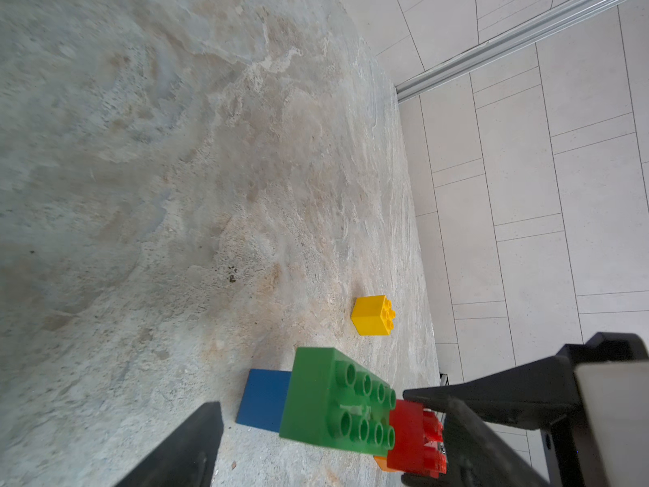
1. Which side of the gripper, from the camera's view, would a correct description put the small blue plastic brick at (261, 410) on, left or right? Return JSON.
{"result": "left"}
2. First claim: the small green brick at (336, 414) is closer to the camera than the small blue plastic brick at (261, 410). Second claim: the small blue plastic brick at (261, 410) is closer to the camera than the small green brick at (336, 414). Which should be accepted, the first claim or the second claim? Return JSON.
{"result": "the first claim"}
